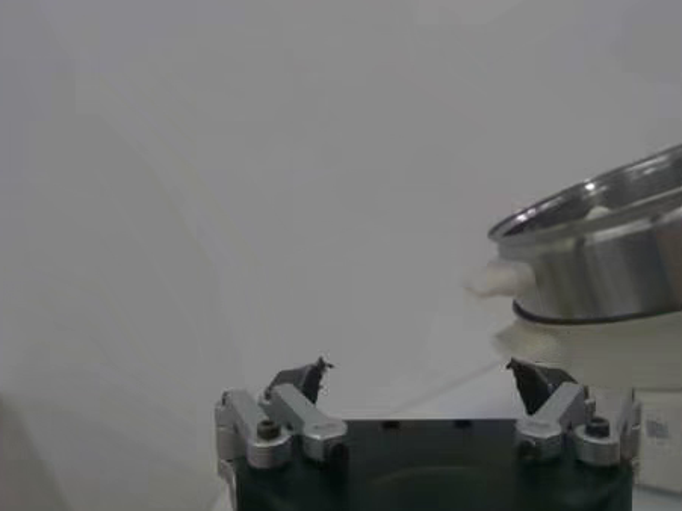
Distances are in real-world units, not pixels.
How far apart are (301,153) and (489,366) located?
410 mm

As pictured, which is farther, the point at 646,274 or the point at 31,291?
the point at 31,291

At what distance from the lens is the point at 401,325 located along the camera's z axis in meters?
0.717

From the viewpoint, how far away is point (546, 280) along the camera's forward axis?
34.5 cm

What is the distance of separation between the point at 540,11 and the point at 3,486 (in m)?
1.002

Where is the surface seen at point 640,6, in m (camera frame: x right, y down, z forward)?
(0.435, -0.362, 0.677)

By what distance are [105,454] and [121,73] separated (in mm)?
520

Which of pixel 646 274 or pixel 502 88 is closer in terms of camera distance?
pixel 646 274

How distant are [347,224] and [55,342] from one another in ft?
1.398

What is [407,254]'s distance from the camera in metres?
0.706

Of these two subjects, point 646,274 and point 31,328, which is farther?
point 31,328

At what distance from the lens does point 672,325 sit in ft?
0.945

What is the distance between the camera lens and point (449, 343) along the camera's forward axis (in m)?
0.720

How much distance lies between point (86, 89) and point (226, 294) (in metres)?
0.316

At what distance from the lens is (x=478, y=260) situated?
708 mm

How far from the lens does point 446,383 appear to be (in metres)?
0.726

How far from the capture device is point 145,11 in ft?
2.167

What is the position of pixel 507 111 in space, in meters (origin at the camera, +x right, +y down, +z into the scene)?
(0.237, -0.205, 0.686)

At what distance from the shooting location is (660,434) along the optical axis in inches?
12.25

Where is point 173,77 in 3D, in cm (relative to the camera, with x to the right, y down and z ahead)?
(-21.7, -23.1, 67.2)

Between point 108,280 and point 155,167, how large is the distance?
0.544ft
